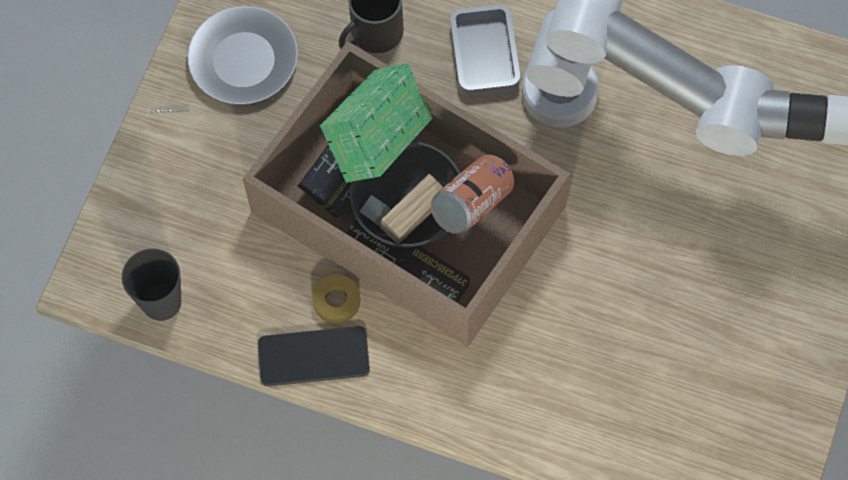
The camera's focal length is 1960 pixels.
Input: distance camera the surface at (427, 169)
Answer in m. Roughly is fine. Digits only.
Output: 2.8
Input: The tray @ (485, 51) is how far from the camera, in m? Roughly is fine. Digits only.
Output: 3.0
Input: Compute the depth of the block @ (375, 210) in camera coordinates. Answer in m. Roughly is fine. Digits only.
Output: 2.8
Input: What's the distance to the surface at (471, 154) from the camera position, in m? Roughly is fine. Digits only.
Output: 2.9
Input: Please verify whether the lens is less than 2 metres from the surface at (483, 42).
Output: No
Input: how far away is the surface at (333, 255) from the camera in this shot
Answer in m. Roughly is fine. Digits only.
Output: 2.8
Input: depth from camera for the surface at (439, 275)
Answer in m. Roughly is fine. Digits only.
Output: 2.8
